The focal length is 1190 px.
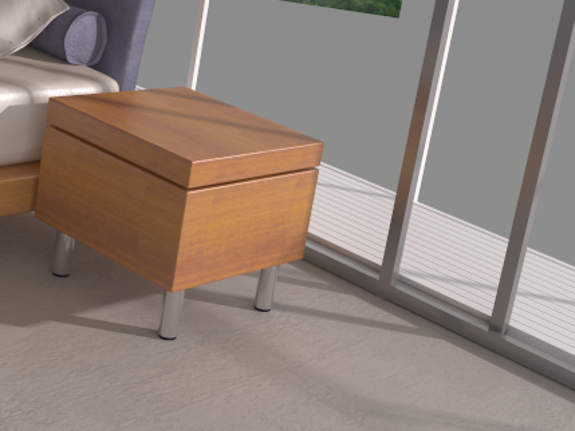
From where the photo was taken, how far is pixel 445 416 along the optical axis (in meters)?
3.30

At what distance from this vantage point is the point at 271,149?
3457mm

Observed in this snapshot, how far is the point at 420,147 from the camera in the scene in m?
3.84

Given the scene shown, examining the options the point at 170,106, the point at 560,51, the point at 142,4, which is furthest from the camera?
the point at 142,4

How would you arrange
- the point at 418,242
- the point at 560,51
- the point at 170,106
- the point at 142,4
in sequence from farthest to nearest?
the point at 418,242, the point at 142,4, the point at 170,106, the point at 560,51

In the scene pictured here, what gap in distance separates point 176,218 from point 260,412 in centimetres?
57

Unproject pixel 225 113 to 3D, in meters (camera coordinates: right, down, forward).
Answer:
(-0.19, -0.32, 3.76)

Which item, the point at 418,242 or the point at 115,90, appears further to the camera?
the point at 418,242

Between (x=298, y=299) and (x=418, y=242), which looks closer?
(x=298, y=299)

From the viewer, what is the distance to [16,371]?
3159 mm

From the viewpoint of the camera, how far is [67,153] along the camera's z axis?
11.7 feet

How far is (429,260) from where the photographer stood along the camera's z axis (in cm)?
424

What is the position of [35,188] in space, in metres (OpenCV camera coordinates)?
(-0.78, -0.09, 3.71)

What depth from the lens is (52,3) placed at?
400cm

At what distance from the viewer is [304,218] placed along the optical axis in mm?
3689

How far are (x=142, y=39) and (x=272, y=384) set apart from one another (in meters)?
1.35

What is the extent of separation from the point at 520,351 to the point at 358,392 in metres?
0.62

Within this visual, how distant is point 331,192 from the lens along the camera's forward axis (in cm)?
479

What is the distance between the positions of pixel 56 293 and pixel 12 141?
48cm

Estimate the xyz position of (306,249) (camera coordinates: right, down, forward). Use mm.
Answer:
(67, 119, 4217)

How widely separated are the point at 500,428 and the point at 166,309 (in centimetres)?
99

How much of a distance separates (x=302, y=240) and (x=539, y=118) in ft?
2.69

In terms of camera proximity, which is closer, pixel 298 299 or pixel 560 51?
pixel 560 51
